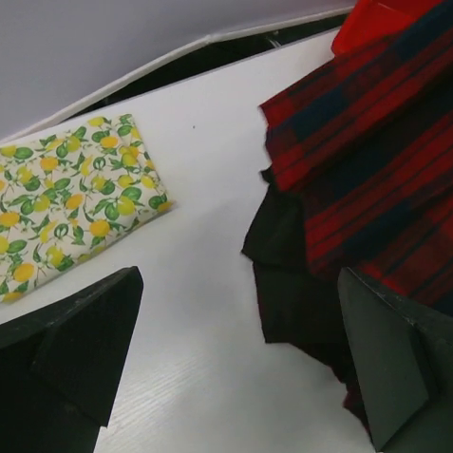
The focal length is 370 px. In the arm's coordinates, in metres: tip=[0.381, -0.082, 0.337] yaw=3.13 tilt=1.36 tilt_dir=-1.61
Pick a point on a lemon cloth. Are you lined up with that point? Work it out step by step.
Lemon cloth: pixel (38, 208)
Spot straight below the gripper: (222, 369)
Gap right in the image ≈ -0.240 m
Gap up in the image ≈ 0.187 m
Image right, in the arm's axes = (cos(yaw), sin(yaw)) = (cos(3.13), sin(3.13)) = (-1.000, 0.012)
Image up, in the arm's axes = (-sin(yaw), cos(yaw)) = (-0.012, -1.000)
Move = gap right * image right + gap up * image up = -0.240 * (-1.000, 0.012) + 0.187 * (-0.012, -1.000) = (0.238, -0.190) m
Target = tip + move = (0.381, -0.082) + (0.238, -0.190) = (0.619, -0.272) m
Distance to move = sqrt(0.238^2 + (-0.190)^2) = 0.305 m
Lined up (within 0.02 m)? 0.305 >= 0.02, so no
